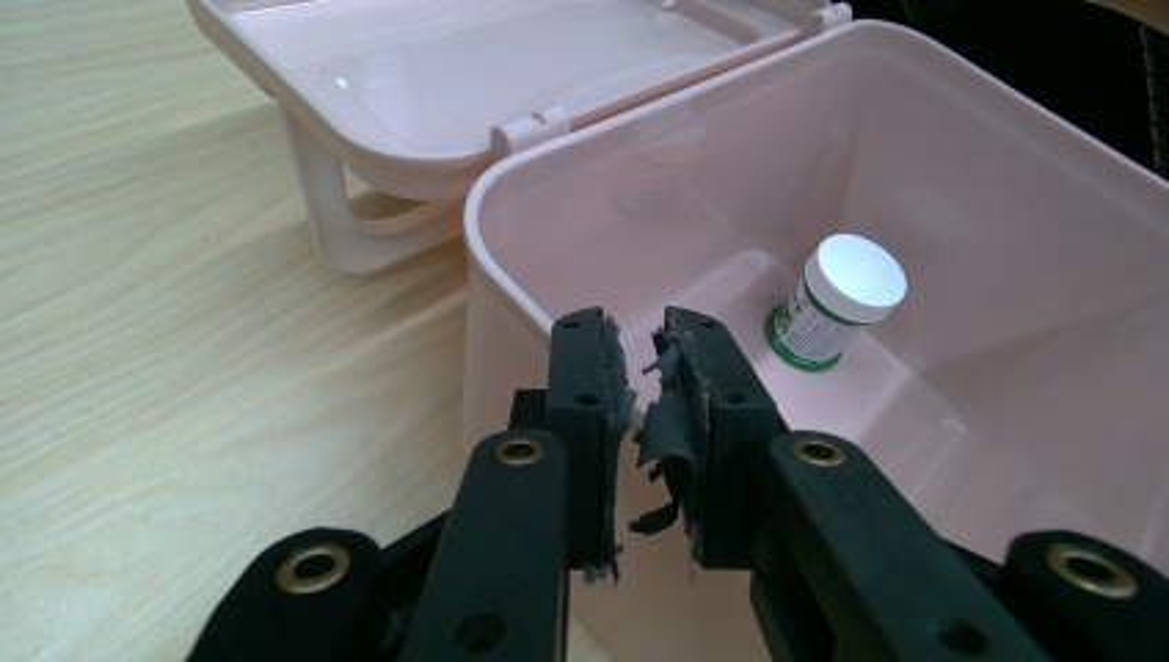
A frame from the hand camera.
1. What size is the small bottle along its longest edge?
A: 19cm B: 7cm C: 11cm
B
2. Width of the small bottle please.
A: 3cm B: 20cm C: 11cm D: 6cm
A
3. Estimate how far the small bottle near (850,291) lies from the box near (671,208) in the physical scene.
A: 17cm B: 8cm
B
